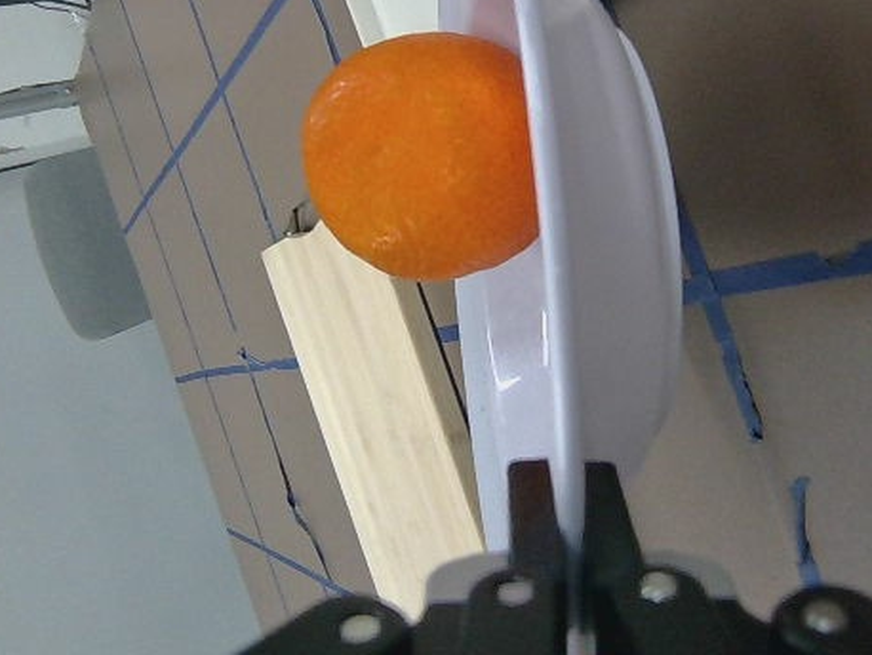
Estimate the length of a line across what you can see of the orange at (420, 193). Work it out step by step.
Real span: about 4.9 cm
Edges: (405, 37), (429, 279)
Apparent span = sqrt((429 - 405)^2 + (279 - 37)^2) = 243 px
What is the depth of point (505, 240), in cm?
16.9
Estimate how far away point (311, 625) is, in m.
0.105
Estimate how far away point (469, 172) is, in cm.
16.0
